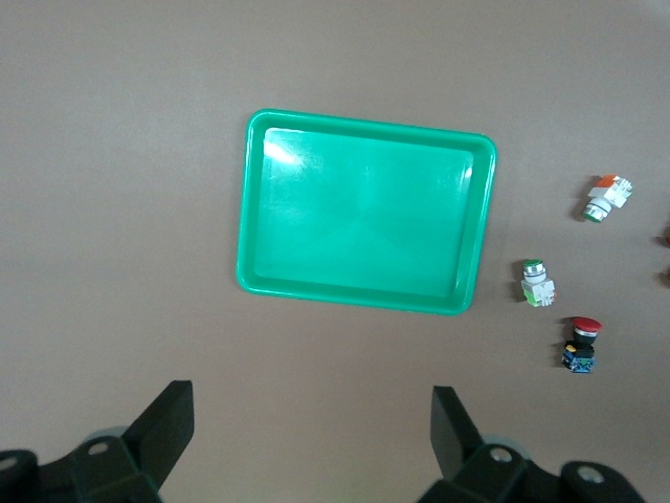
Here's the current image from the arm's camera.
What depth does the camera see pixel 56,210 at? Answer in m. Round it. 0.58 meters
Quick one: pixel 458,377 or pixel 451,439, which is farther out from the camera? Pixel 458,377
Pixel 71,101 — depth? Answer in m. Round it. 0.55 meters
